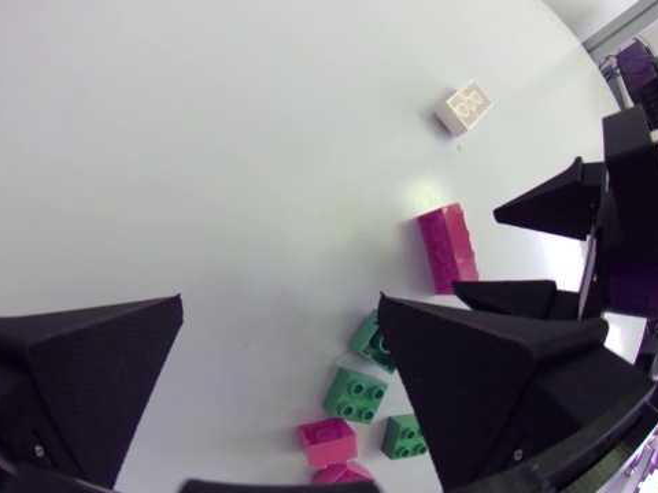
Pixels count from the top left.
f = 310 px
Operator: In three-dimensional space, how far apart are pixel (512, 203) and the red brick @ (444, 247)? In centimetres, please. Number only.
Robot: 6.1
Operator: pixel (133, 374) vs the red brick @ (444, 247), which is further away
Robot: red brick @ (444, 247)
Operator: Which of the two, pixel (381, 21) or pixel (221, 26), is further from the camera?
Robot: pixel (381, 21)
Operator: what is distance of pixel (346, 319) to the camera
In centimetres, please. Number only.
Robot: 20.8
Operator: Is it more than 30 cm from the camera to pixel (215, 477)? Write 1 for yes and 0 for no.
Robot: 0
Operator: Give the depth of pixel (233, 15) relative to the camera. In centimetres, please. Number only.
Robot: 21.0
